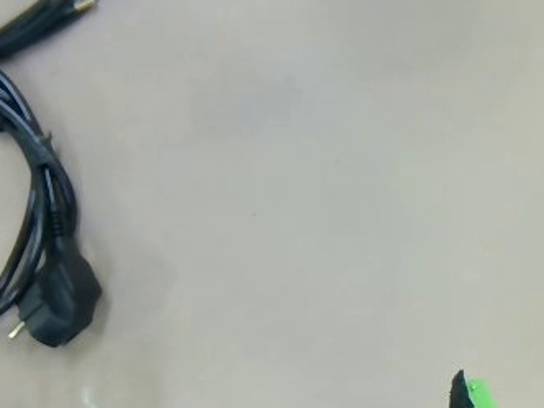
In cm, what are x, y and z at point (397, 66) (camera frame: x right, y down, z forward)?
(6.5, -7.3, 30.4)

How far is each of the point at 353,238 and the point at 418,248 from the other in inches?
1.34

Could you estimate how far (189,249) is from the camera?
11.87 inches

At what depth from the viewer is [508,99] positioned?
300 mm

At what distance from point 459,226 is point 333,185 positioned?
0.225ft

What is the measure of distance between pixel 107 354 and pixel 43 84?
0.153 metres

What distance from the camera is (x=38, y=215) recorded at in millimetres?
288

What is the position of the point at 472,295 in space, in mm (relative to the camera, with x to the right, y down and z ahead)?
(103, 46, 292)

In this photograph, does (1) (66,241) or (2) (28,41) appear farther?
(2) (28,41)

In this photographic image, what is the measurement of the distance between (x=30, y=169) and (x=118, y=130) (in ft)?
0.169

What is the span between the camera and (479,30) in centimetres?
30.4

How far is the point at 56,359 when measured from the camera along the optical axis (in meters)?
0.301

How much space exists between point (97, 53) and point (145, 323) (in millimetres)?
149

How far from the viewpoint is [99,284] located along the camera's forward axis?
30.2 centimetres

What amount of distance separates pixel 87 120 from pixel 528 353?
0.876 feet

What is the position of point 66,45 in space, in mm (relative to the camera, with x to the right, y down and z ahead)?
(-116, -91, 315)

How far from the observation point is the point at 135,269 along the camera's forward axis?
0.992 feet

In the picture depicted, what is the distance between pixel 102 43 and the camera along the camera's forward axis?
314 mm

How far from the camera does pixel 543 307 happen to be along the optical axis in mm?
289

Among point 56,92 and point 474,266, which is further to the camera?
point 56,92

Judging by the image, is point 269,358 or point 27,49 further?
point 27,49
